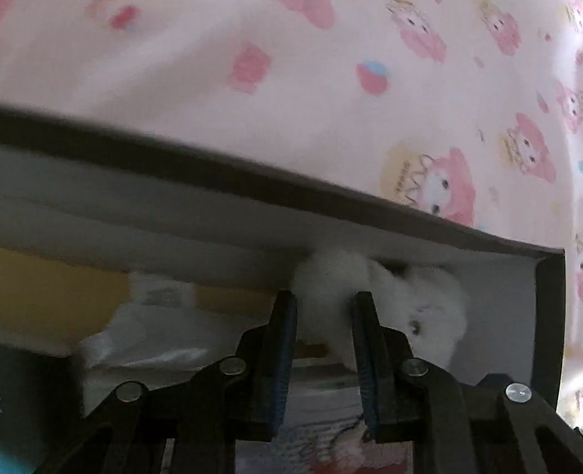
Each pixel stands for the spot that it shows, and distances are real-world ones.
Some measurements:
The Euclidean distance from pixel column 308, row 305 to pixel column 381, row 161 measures 13.2 centimeters.
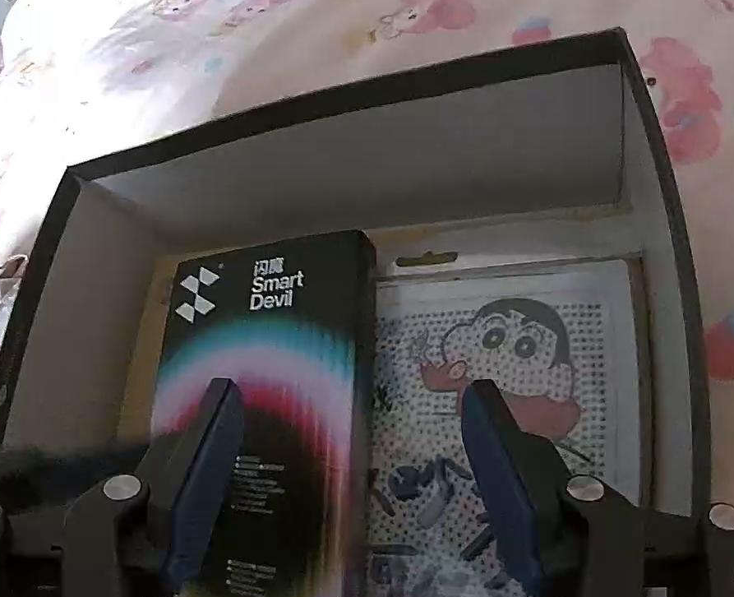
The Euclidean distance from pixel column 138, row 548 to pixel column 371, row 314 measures 15.4 centimeters.
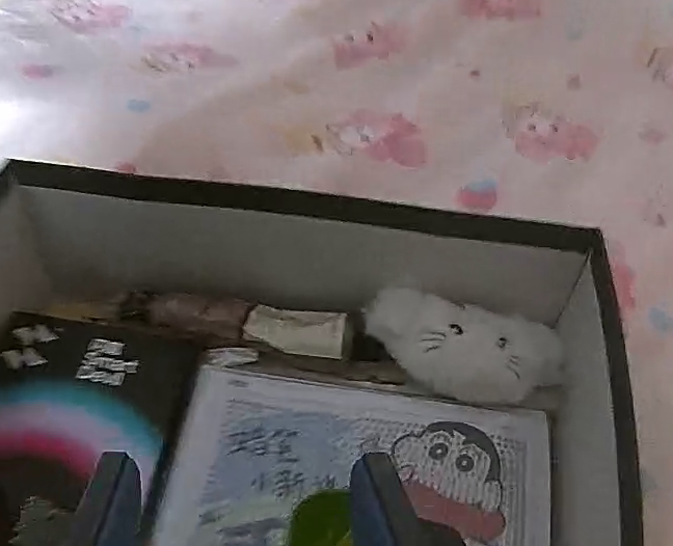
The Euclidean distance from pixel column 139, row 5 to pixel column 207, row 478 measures 54.8 centimeters.
